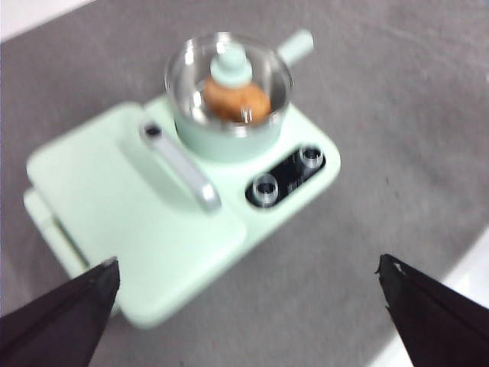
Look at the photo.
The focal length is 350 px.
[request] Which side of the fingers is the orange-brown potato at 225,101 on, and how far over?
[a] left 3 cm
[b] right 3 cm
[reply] a
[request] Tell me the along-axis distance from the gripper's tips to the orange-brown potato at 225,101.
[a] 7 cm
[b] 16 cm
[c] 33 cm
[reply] c
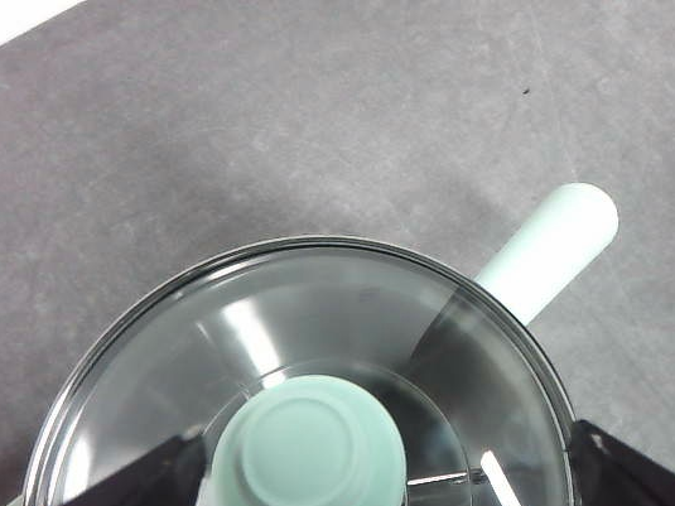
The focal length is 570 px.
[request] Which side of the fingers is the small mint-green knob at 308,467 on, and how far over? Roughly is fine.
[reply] left 2 cm
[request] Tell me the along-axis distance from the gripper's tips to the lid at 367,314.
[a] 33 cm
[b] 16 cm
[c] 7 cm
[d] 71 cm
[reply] c
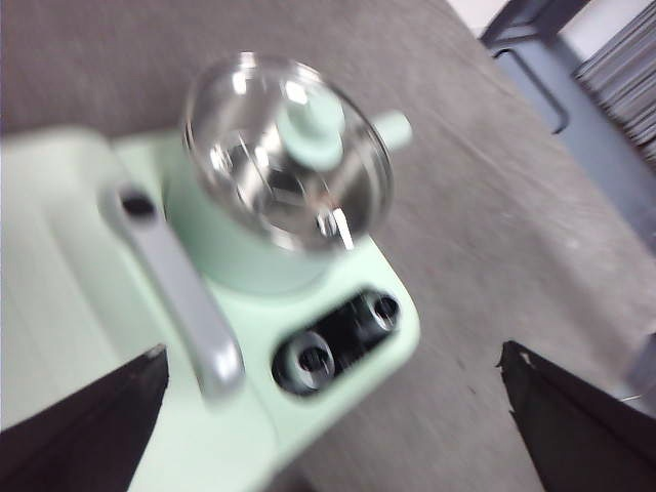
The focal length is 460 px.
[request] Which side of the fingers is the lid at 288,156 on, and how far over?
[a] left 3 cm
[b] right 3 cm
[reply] a
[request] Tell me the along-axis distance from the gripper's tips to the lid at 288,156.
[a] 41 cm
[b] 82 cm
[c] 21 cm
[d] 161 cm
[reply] c
